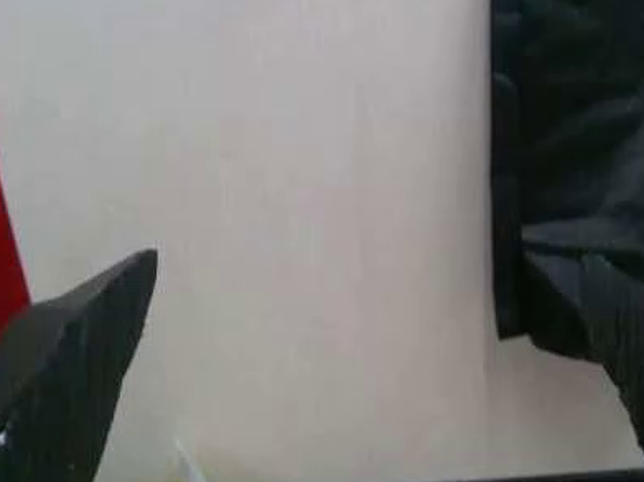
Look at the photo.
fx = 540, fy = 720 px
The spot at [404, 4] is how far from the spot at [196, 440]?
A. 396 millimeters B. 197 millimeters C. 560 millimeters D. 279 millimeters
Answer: A. 396 millimeters
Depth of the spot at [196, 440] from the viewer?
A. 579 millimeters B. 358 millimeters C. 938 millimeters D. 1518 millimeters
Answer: A. 579 millimeters
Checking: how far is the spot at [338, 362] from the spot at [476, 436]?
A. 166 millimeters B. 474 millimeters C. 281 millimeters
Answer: A. 166 millimeters
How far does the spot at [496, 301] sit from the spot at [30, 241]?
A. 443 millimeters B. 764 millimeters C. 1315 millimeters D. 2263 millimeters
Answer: A. 443 millimeters
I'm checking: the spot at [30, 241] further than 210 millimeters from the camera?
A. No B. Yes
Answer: B. Yes
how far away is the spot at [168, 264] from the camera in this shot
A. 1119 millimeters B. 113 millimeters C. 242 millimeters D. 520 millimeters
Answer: D. 520 millimeters
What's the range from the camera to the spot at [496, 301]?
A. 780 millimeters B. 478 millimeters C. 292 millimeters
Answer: B. 478 millimeters
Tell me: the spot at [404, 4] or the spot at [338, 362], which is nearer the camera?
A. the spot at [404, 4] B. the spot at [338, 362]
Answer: A. the spot at [404, 4]
